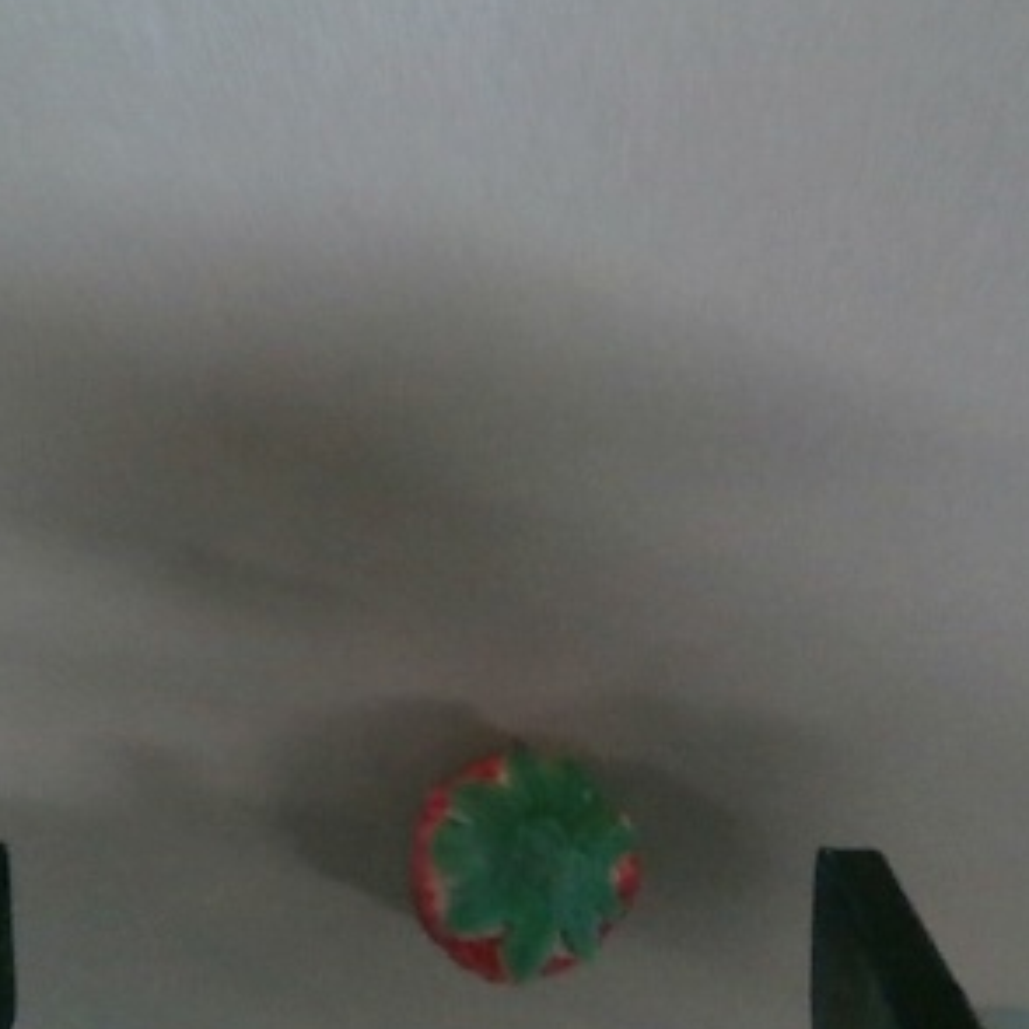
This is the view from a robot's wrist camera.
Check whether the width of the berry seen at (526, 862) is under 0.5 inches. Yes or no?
No
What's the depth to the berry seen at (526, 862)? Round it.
About 7 inches
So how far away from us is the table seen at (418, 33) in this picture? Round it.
About 7 inches
